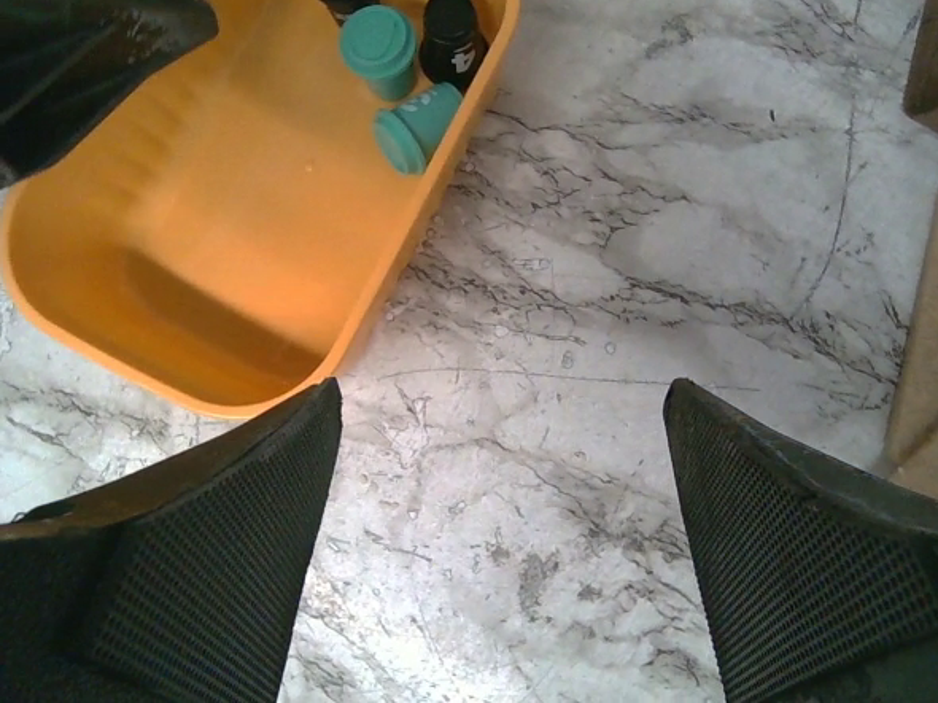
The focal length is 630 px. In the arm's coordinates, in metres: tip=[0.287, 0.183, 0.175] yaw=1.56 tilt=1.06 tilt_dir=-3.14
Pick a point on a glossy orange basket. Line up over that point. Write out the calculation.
Glossy orange basket: pixel (217, 248)
Going straight down, the gripper lands at: (514, 419)
Offset right in the image ≈ -0.153 m
Offset up in the image ≈ 0.088 m
Image right, in the arm's axes = (cos(yaw), sin(yaw)) = (cos(1.56), sin(1.56)) = (0.011, 1.000)
Image up, in the arm's axes = (-sin(yaw), cos(yaw)) = (-1.000, 0.011)
Move = offset right × image right + offset up × image up = -0.153 × (0.011, 1.000) + 0.088 × (-1.000, 0.011) = (-0.090, -0.152) m
New position = tip + move = (0.287, 0.183) + (-0.090, -0.152) = (0.197, 0.031) m
Distance to move = √((-0.090)² + (-0.152)²) = 0.177 m
Lined up before moving (within 0.02 m)? 0.177 ≥ 0.02, so no
